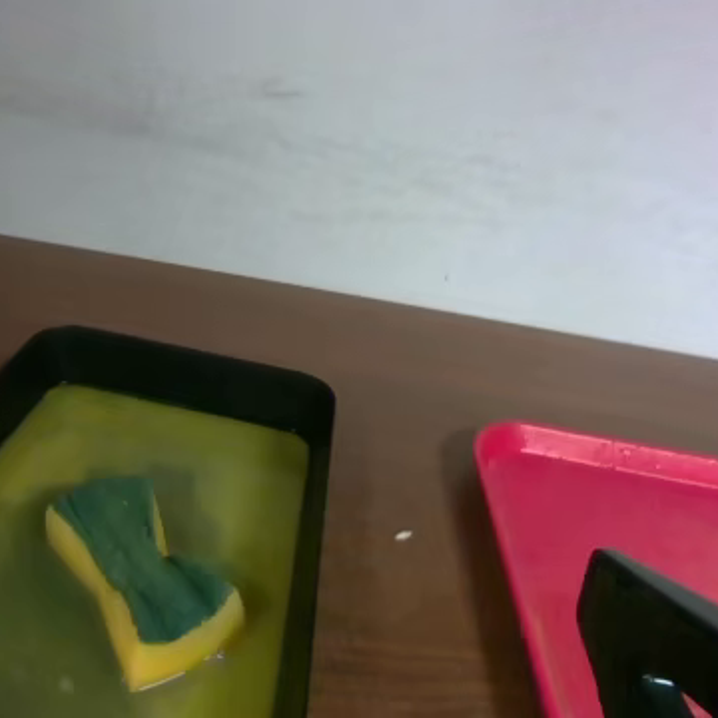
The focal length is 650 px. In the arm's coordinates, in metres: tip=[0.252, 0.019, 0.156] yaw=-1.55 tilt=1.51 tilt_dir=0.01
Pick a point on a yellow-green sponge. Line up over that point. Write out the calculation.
Yellow-green sponge: pixel (170, 605)
Where the gripper would land: below the image
Gap right in the image ≈ -0.016 m
Gap up in the image ≈ 0.107 m
Image right, in the arm's axes = (cos(yaw), sin(yaw)) = (cos(-1.55), sin(-1.55)) = (0.021, -1.000)
Image up, in the arm's axes = (-sin(yaw), cos(yaw)) = (1.000, 0.021)
Move = gap right * image right + gap up * image up = -0.016 * (0.021, -1.000) + 0.107 * (1.000, 0.021) = (0.107, 0.018) m
Goal = tip + move = (0.252, 0.019) + (0.107, 0.018) = (0.359, 0.037) m
Length of the move = sqrt(0.107^2 + 0.018^2) = 0.109 m
Lined up already (within 0.02 m)? 0.109 >= 0.02, so no
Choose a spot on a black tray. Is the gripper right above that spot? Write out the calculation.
Black tray: pixel (262, 395)
Where the gripper would land: below the image
Gap right in the image ≈ 0.021 m
Gap up in the image ≈ 0.277 m
Image right, in the arm's axes = (cos(yaw), sin(yaw)) = (cos(-1.55), sin(-1.55)) = (0.021, -1.000)
Image up, in the arm's axes = (-sin(yaw), cos(yaw)) = (1.000, 0.021)
Move = gap right * image right + gap up * image up = 0.021 * (0.021, -1.000) + 0.277 * (1.000, 0.021) = (0.277, -0.015) m
Goal = tip + move = (0.252, 0.019) + (0.277, -0.015) = (0.529, 0.004) m
Length of the move = sqrt(0.277^2 + (-0.015)^2) = 0.277 m
Lined up (within 0.02 m)? 0.277 >= 0.02, so no
